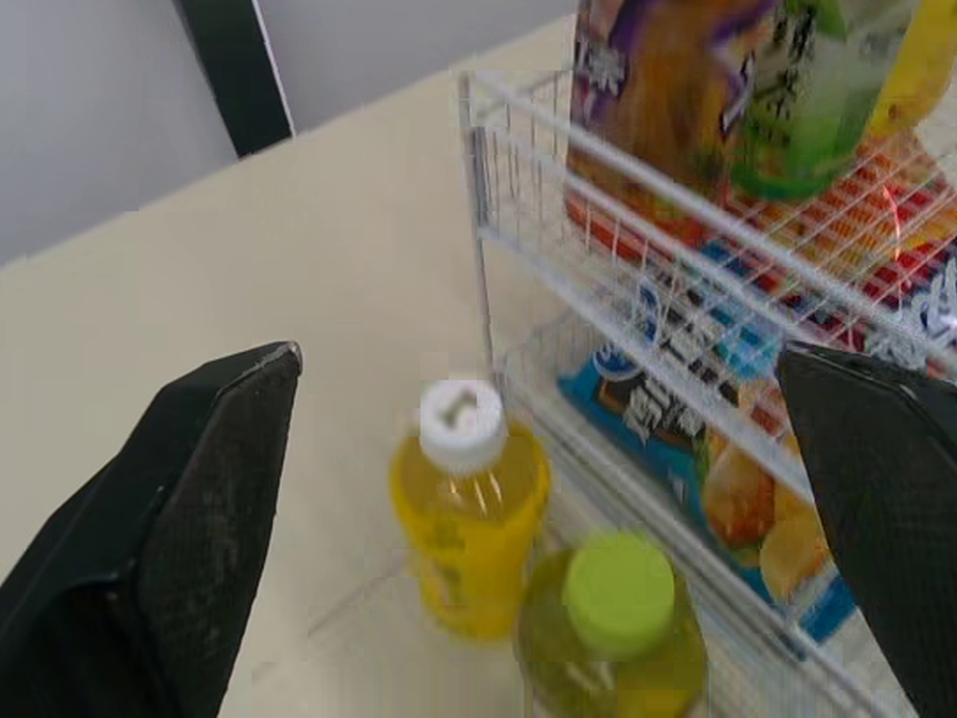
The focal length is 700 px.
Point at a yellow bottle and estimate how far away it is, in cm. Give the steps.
Position in the image: (470, 476)
Endpoints: (391, 487), (539, 525)
Apparent span = sqrt((539 - 391)**2 + (525 - 487)**2) = 153 px
Physical span ~ 5.8 cm
Depth = focal length * physical span / apparent span = 700 * 5.8 / 153 = 26.5 cm
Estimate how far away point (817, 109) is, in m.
0.26
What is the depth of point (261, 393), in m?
0.09
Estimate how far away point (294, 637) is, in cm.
32.8
